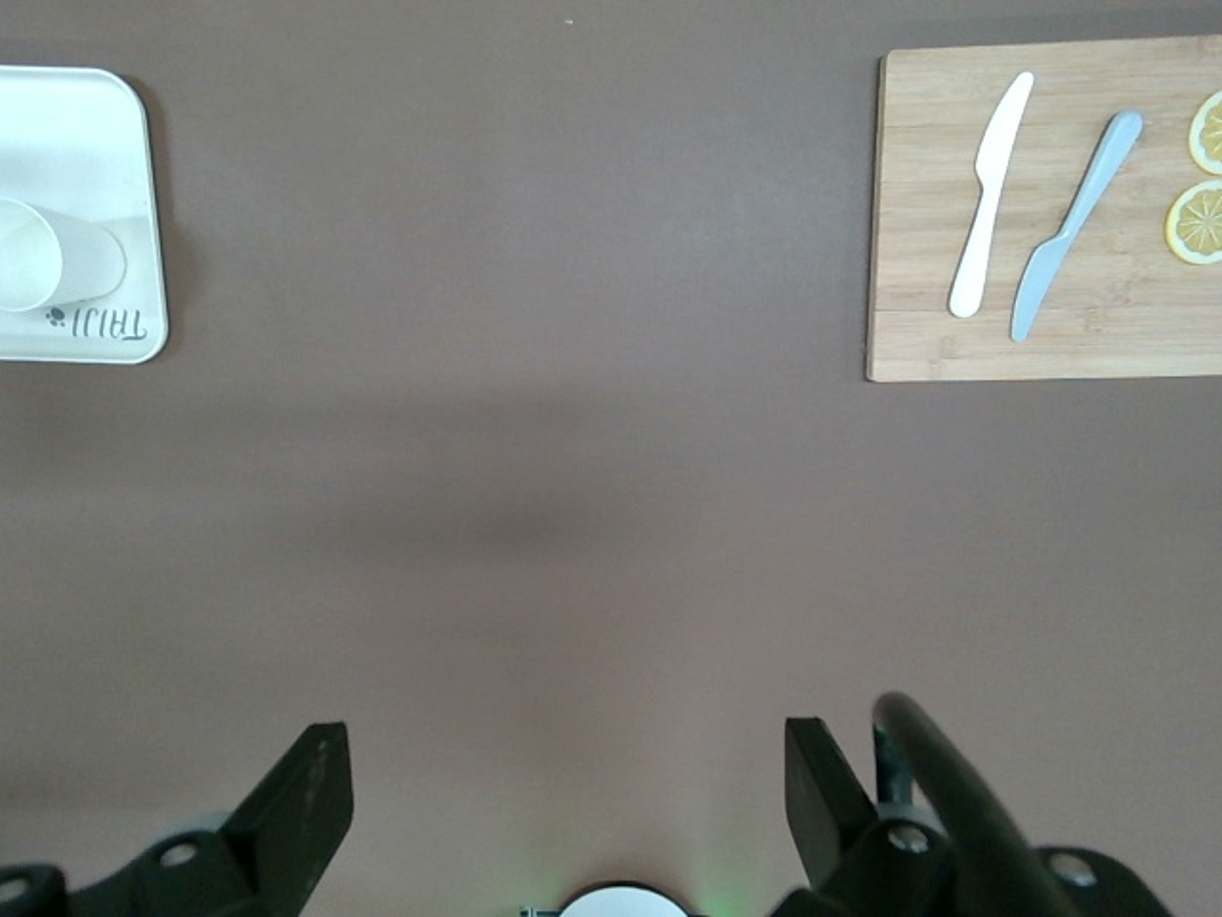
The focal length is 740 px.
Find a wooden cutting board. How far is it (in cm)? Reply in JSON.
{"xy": [938, 287], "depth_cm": 55.9}
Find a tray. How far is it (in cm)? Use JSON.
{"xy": [113, 211], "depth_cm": 57.5}
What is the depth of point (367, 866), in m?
0.708
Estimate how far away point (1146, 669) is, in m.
0.636
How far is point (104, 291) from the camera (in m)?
0.578
